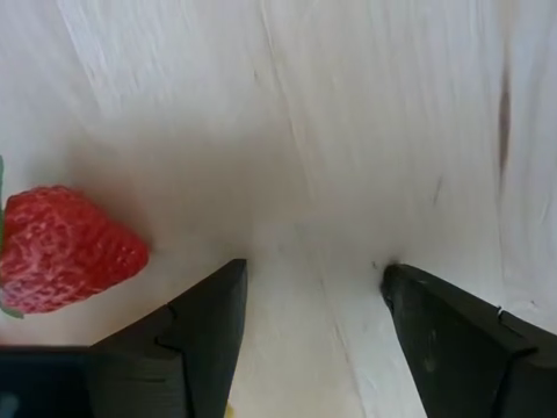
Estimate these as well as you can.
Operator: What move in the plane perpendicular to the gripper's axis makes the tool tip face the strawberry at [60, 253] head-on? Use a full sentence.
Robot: The sideways and vertical offset from the gripper's axis to the strawberry at [60, 253] is 5.9cm left and 1.8cm up.
